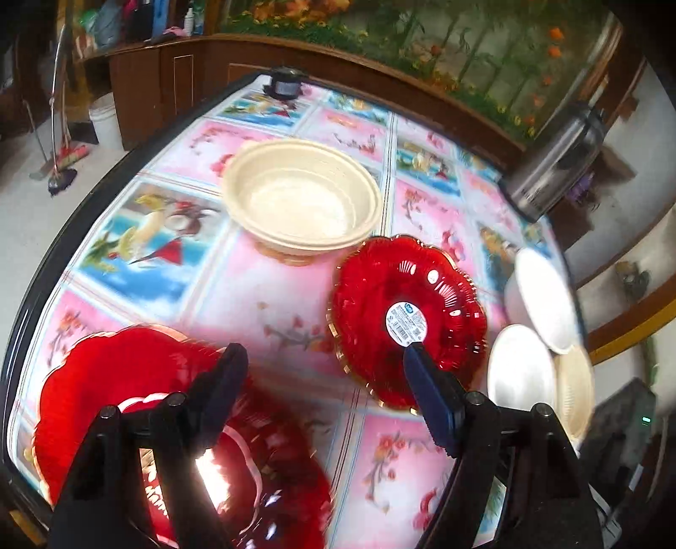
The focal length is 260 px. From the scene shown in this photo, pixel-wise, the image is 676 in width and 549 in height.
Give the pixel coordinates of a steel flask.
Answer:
(558, 165)

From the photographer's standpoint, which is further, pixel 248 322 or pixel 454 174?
pixel 454 174

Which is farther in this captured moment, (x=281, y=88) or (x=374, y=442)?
(x=281, y=88)

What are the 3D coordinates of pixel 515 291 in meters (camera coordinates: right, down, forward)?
(0.230, 0.017, 0.253)

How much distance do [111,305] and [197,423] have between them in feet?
0.571

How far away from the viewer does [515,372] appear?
234 mm

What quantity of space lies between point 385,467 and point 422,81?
1.326 meters

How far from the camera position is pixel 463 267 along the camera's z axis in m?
0.288

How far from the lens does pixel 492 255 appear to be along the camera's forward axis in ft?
1.059

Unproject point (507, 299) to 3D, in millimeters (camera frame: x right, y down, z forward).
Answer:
(235, 29, 274)

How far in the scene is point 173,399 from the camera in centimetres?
6.9

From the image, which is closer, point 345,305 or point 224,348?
point 224,348

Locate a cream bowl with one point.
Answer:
[577, 389]

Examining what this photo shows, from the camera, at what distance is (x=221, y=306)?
19.4cm

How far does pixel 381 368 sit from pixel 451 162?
1.395 feet

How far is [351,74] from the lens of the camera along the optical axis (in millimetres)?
891

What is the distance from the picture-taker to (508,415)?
63 millimetres

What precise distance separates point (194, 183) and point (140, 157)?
0.107m

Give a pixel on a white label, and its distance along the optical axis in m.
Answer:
(406,317), 0.231 m

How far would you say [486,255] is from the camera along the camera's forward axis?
0.317 metres
